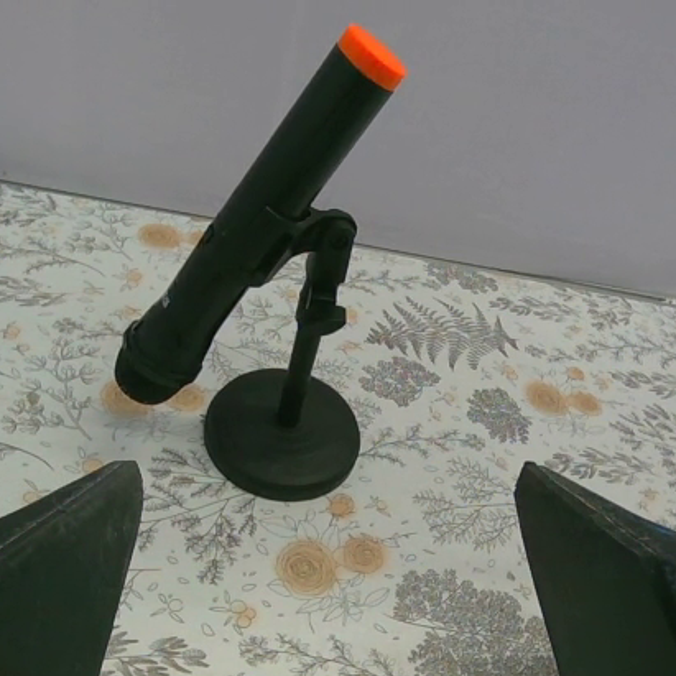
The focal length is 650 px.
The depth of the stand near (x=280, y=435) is 45.9 centimeters.
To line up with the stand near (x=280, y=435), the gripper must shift left.
